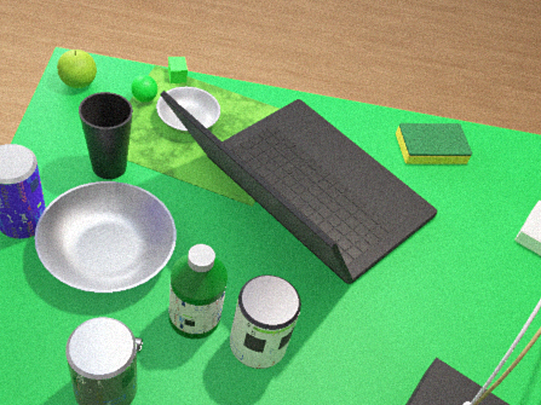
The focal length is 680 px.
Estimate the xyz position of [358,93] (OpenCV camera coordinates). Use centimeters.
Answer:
(30.4, -37.3, 236.4)

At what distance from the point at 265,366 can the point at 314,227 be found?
0.642 feet

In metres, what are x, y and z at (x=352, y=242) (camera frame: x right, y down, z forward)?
(0.118, 0.058, 0.975)

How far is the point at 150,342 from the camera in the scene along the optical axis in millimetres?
843

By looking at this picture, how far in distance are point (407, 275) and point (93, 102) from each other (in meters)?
0.505

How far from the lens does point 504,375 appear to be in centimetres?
74.6

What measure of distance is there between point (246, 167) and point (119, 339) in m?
0.250

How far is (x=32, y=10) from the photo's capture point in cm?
239.0

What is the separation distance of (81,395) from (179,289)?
16.0cm

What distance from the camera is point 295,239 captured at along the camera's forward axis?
981 mm

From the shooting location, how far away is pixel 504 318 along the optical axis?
3.105 feet

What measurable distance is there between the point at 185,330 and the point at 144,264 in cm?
12.0

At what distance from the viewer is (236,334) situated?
80.9cm

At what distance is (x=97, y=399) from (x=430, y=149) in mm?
658

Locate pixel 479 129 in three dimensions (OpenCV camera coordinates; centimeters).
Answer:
(36.4, -12.5, 119.3)

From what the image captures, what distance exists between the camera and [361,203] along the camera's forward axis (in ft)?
3.361

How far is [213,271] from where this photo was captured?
0.782 m

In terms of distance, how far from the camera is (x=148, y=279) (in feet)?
2.957
